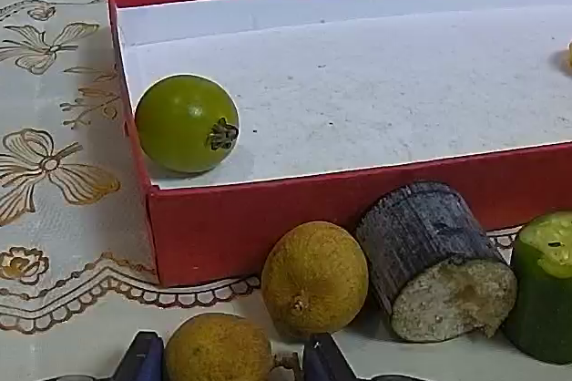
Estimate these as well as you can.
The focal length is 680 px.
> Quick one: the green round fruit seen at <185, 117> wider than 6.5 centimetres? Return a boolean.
False
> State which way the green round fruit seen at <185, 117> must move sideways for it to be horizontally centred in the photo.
Right
